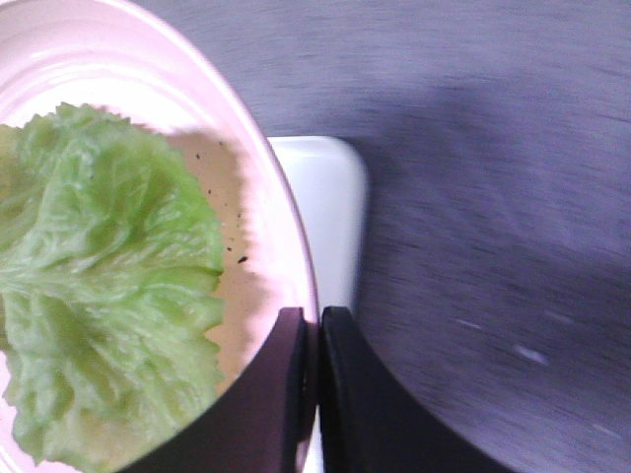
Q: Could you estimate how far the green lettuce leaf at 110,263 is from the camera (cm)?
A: 14.7
